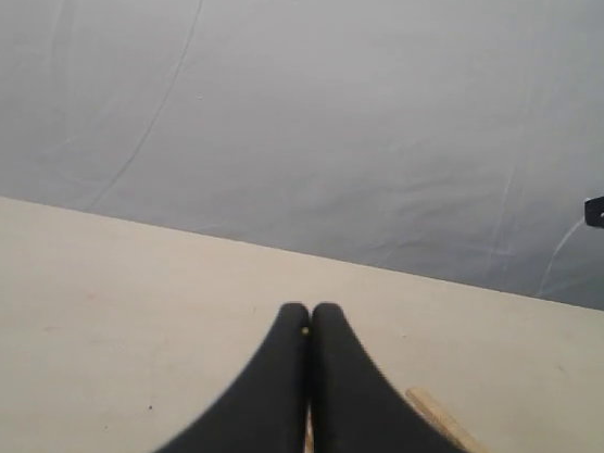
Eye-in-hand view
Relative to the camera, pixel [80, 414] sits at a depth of 38.6 centimetres.
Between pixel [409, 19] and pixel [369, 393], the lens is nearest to pixel [369, 393].
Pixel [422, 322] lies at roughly 68.0 centimetres from the camera.
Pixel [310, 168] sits 88.3 centimetres from the camera.
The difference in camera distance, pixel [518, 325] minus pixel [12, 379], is 36.2 centimetres.
